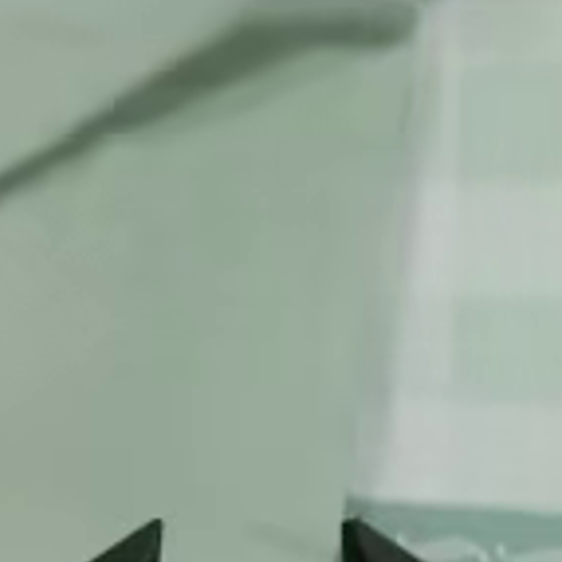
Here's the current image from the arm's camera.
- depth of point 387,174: 31.9 cm
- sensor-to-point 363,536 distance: 18.0 cm
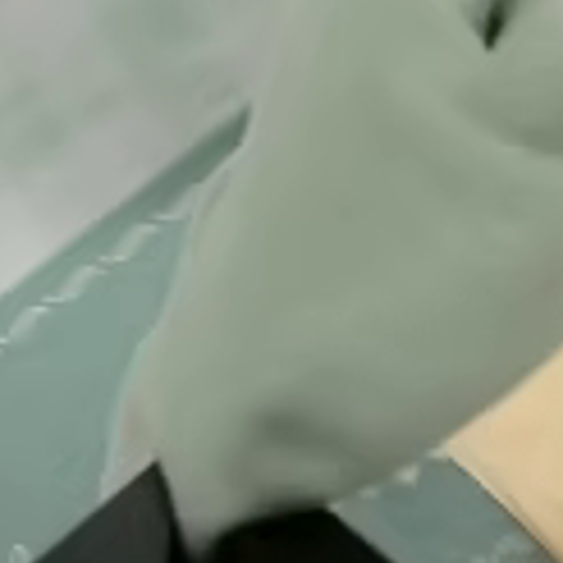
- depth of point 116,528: 15.3 cm
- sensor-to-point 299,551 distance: 15.0 cm
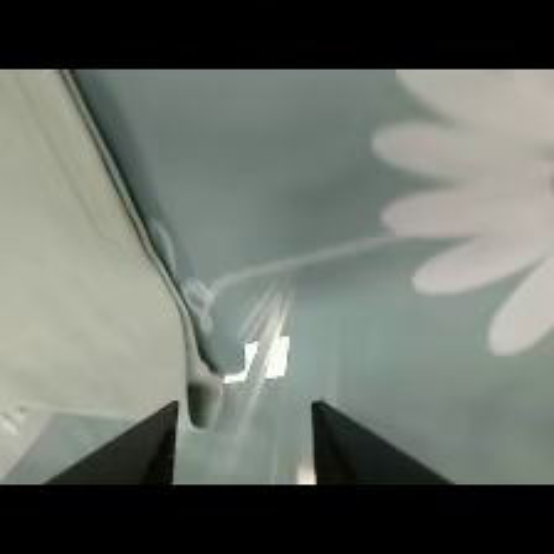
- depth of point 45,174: 19.9 cm
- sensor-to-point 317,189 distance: 16.2 cm
